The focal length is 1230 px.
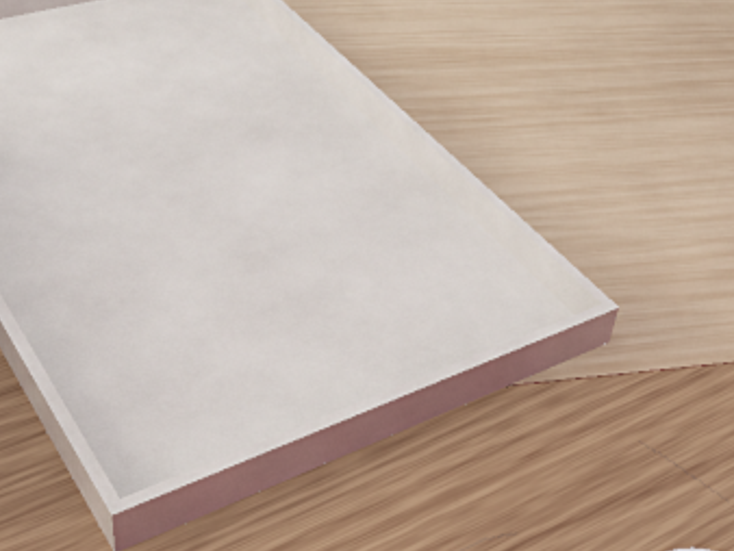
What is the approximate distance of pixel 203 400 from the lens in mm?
411

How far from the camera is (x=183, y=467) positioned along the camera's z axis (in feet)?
1.274

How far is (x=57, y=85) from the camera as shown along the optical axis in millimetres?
548

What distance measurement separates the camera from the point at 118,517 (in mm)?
357

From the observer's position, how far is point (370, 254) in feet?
1.560

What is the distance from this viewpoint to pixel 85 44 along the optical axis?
1.893 feet
